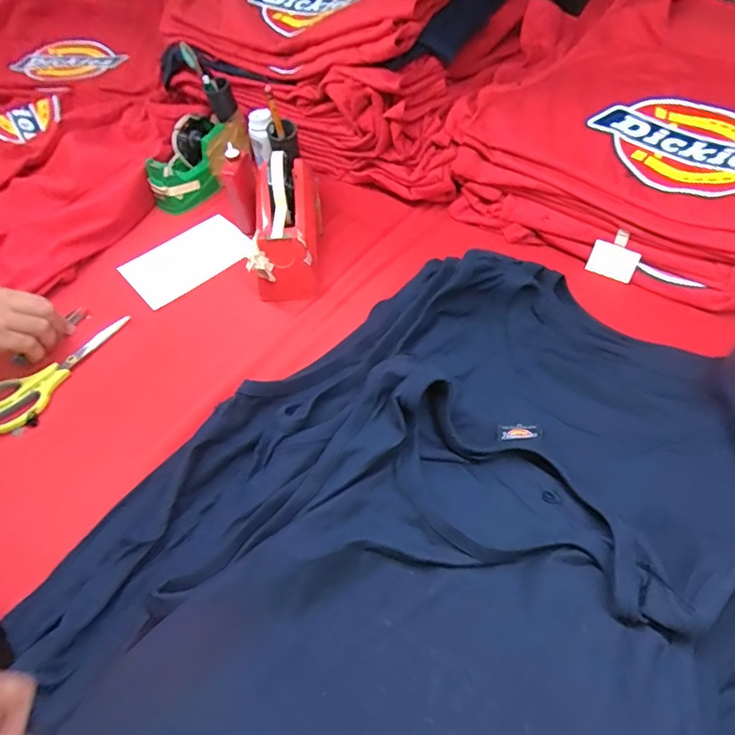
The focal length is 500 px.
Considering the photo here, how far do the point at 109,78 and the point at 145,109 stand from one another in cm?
21.0

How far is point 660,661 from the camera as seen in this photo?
345mm

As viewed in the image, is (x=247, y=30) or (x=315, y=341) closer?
(x=315, y=341)

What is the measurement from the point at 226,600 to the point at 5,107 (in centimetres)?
96.0

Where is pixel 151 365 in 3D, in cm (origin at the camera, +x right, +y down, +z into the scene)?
(-25.9, -0.2, 60.4)

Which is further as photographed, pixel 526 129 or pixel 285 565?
pixel 526 129

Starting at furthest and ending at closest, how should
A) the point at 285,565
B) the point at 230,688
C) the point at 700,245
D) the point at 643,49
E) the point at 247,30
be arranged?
the point at 247,30 > the point at 643,49 > the point at 700,245 > the point at 285,565 > the point at 230,688

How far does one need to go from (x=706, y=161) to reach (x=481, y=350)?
1.166 ft

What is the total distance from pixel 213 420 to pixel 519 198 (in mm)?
468

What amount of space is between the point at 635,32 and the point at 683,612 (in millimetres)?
699

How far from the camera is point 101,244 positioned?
0.697 m

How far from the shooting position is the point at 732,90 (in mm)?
603

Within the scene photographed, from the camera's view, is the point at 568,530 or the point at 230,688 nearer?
the point at 230,688

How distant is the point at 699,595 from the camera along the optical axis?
0.341 metres

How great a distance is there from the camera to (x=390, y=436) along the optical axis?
0.452 meters

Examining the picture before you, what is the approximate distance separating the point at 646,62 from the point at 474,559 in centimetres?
64.9

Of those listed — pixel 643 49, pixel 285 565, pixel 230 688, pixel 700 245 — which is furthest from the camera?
pixel 643 49

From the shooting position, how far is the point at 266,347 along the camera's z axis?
1.948 feet

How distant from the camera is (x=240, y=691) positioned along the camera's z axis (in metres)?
0.348

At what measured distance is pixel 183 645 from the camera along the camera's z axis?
362 millimetres

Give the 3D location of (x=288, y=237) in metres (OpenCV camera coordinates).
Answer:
(-0.090, -0.149, 0.576)

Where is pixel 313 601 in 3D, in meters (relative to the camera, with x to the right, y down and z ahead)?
(-0.041, 0.178, 0.381)

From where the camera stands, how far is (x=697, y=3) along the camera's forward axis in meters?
0.656
